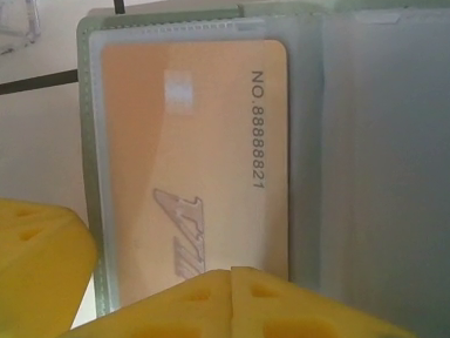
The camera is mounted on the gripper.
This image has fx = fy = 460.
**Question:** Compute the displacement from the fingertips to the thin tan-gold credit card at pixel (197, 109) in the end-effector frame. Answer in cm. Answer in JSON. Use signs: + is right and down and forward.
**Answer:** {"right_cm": -0.8, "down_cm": -2.8, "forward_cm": 2.9}

